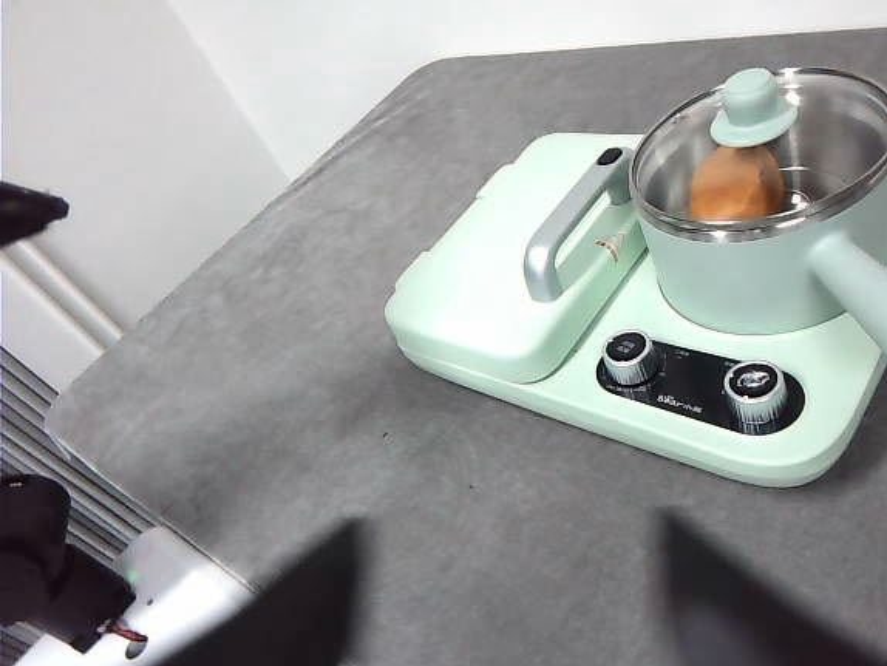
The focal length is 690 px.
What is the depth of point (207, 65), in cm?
143.6
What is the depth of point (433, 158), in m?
0.889
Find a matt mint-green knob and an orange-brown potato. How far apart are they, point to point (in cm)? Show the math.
Matt mint-green knob: at (757, 115), depth ≈ 39.6 cm
Orange-brown potato: at (736, 184), depth ≈ 42.5 cm
Offset in the image plane ≈ 3.2 cm
Depth offset = 42.5 − 39.6 = 2.9 cm
Straight-line distance = √(offset in the image plane² + depth offset²) = √(3.2² + 2.9²) = 4.3 cm
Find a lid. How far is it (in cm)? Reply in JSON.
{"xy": [829, 122], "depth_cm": 44.0}
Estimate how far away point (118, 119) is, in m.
1.341
